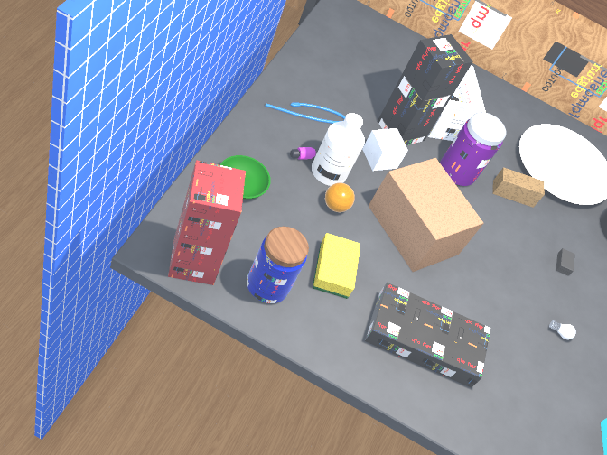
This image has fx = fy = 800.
<question>Looking at this photo, is the plate at column 566, row 164 farther from the camera than the sponge at column 337, row 265?</question>
<answer>Yes.</answer>
<question>From this vantage point, how far off is the bulb at column 564, row 329 in metres? Leave out the unit.</question>
<answer>1.31</answer>
<question>closer one? pixel column 327, row 82 / the box at column 429, row 335</question>
<answer>box at column 429, row 335</answer>
<question>Okay, pixel column 285, row 249 versus pixel column 466, row 106: which one's closer to the camera?</question>
<answer>pixel column 285, row 249</answer>
<question>depth of pixel column 606, row 338
In metres, please. Leave out the unit.</question>
<answer>1.36</answer>
